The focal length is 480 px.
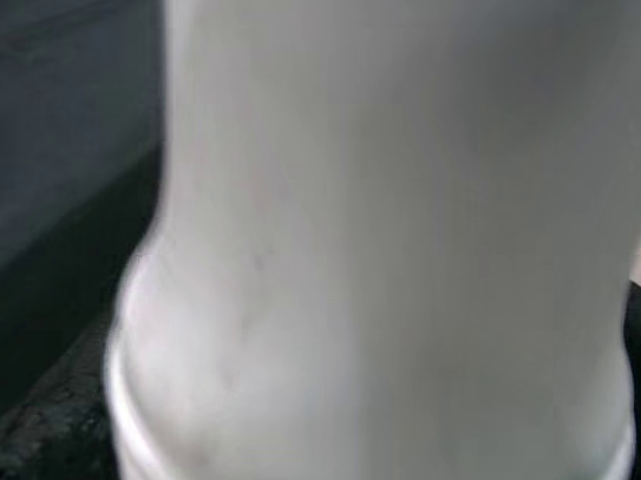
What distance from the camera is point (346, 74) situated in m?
0.08

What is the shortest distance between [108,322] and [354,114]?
5.0cm

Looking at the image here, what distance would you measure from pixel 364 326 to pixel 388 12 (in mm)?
57

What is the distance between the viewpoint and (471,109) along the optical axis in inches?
3.41

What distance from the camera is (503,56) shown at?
95mm

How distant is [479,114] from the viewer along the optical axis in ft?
0.29

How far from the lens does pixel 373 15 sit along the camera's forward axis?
0.09 m

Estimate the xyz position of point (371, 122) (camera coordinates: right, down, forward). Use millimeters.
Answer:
(9, -20, 81)

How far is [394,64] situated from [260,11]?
1.09 inches

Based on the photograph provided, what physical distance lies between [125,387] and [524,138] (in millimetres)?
86

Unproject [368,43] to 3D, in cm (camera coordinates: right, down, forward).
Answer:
(0.9, -3.5, 8.4)

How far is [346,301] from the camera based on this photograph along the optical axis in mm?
64

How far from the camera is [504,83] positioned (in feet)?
0.31

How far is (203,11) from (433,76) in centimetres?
4.8

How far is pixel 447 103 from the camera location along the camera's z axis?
85 millimetres

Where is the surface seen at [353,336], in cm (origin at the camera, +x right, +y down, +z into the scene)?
(0.4, 1.2, 6.2)

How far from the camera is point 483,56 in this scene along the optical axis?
91 mm

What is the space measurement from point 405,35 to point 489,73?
0.063 ft
